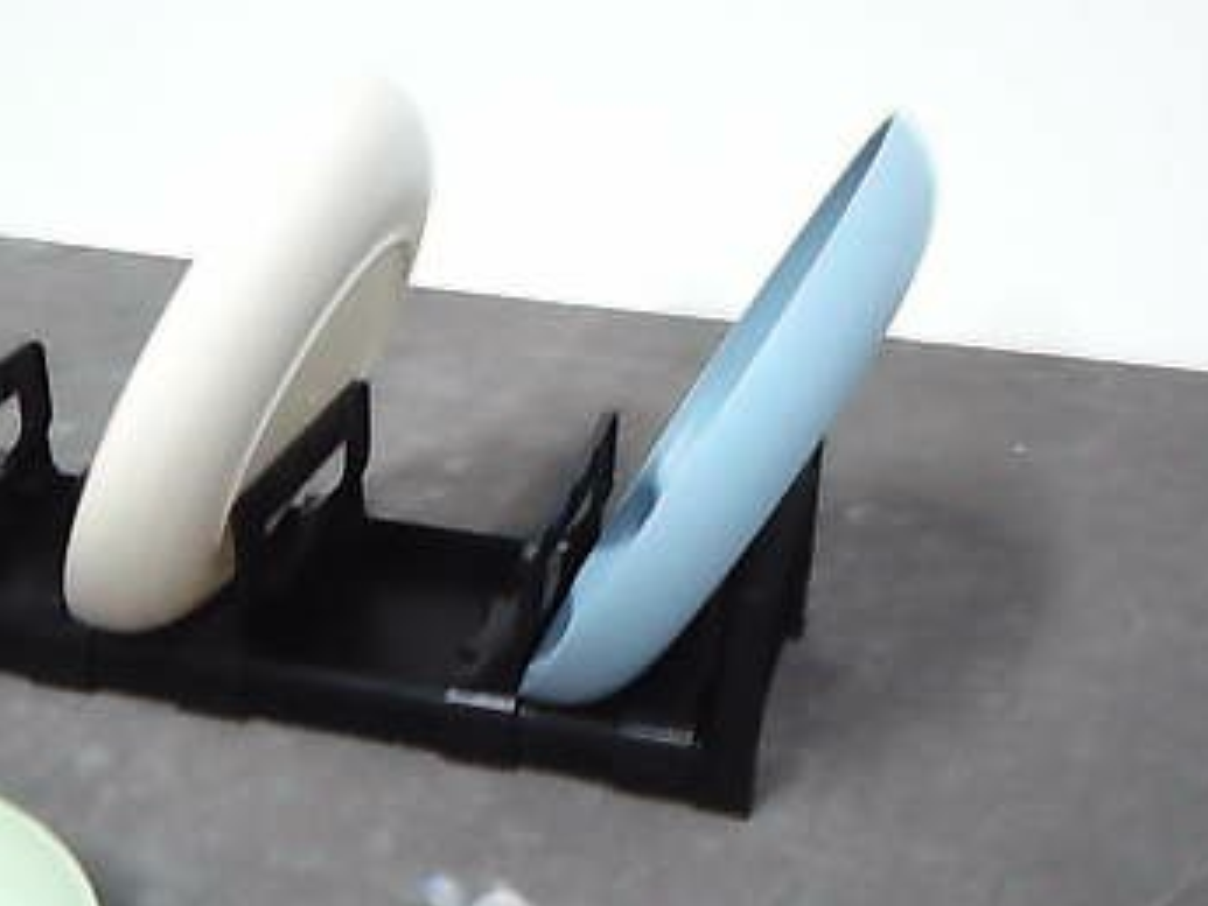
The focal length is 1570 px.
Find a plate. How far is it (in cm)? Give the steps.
Position in the image: (278, 320)
Edge pixels: (87, 619), (412, 109)
Apparent span = √((412 - 87)² + (619 - 109)²) = 605 px
Real span ≈ 17.9 cm
Depth = focal length × real span / apparent span = 1570 × 17.9 / 605 = 46.5 cm
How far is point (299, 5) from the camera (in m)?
0.80
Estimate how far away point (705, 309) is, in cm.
80.3
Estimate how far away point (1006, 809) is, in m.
0.46
